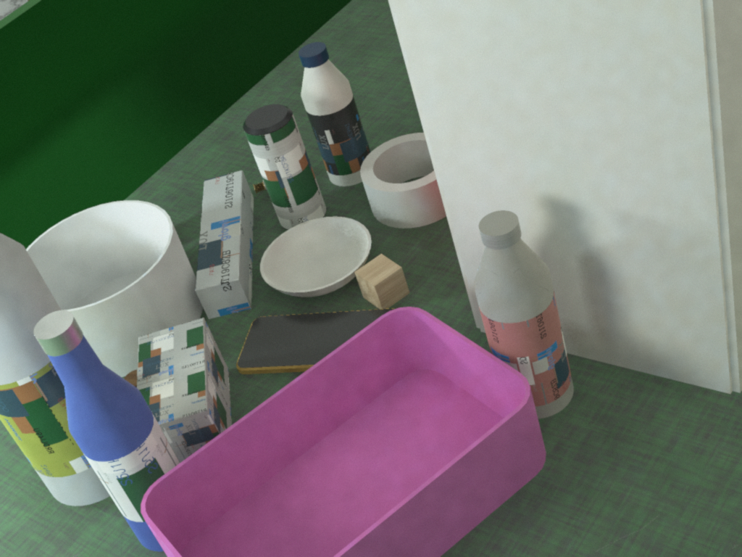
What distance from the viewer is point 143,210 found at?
116.2cm

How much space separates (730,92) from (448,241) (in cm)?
43.6

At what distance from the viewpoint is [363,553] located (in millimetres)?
788

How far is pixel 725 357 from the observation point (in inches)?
34.13

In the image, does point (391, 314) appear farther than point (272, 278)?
No

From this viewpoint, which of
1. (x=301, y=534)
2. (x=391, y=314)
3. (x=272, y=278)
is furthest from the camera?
(x=272, y=278)

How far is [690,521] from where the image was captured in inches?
32.01

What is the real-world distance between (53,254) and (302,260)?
0.261m

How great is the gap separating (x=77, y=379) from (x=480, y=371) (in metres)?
0.319

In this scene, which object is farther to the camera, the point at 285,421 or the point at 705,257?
the point at 285,421

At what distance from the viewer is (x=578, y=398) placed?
0.929 meters

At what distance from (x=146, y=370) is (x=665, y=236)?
1.517 ft

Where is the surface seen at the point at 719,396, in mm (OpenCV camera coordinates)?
(278, 94, 893)

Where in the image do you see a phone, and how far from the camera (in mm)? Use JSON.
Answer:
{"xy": [299, 339], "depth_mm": 1063}

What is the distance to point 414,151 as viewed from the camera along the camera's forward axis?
1.209 meters

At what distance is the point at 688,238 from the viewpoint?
807 mm

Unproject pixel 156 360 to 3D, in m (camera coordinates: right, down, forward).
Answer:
(-0.192, 0.073, 0.998)

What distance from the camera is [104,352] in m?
1.078
